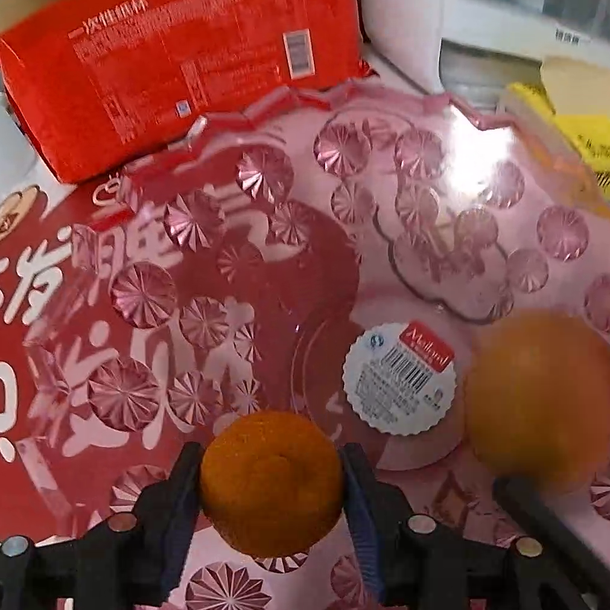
Which vertical rule-of-thirds line is the red carton pack farther from: left or right?
[a] right
[b] left
[a]
To move the red carton pack away from the middle of the image, do I slide it right or left?
[a] right
[b] left
[b]
Suppose scene points in front of the lens get negative z values. Which object's z is the maximum of the two, the red carton pack or the larger orange-brown fruit at <270, 482>?
[a] the larger orange-brown fruit
[b] the red carton pack
[a]
Cutting a taut straight cable from the camera to each object, which object, the red carton pack or the larger orange-brown fruit at <270, 482>, gets the shorter cable?
[a] the larger orange-brown fruit
[b] the red carton pack
[a]
Suppose the image is mirrored top-to-bottom; is the larger orange-brown fruit at <270, 482> then positioned higher in it than the red carton pack?
[a] yes
[b] no
[a]
